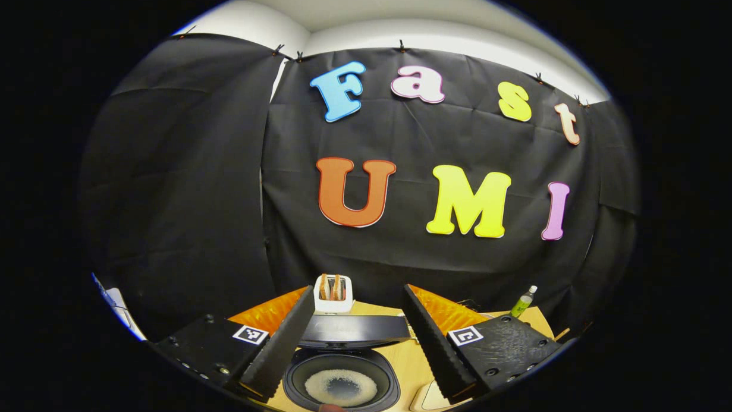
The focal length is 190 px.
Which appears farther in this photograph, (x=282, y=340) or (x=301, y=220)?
(x=301, y=220)

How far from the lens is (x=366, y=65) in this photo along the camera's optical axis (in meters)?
0.64

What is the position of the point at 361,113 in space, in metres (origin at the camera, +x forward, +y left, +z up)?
(0.698, 0.017, 0.434)

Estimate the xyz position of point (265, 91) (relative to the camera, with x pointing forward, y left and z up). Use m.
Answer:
(0.633, 0.463, 0.600)

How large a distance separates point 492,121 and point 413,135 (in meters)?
0.35

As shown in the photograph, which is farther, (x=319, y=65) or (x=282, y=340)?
(x=319, y=65)

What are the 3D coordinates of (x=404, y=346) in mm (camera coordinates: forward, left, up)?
(417, -117, -487)

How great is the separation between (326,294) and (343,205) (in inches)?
15.21

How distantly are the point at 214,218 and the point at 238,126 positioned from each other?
0.43 metres

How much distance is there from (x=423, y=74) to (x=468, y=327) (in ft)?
2.96

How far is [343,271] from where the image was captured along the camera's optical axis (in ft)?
2.41

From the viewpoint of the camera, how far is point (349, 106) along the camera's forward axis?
2.255 feet

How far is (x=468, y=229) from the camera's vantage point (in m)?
0.64

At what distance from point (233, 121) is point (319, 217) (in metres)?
0.59

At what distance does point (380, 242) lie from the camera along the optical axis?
719 mm

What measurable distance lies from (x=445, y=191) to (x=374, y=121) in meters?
0.41

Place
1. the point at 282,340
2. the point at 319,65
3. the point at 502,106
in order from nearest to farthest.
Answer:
the point at 282,340, the point at 502,106, the point at 319,65

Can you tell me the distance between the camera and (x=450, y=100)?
0.60 m

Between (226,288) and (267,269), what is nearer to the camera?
(226,288)

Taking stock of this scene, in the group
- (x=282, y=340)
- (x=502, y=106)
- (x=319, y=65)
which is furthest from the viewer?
(x=319, y=65)

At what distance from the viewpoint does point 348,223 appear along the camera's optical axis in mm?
737

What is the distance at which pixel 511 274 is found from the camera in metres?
0.57

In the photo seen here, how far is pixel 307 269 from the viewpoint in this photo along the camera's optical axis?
791 mm
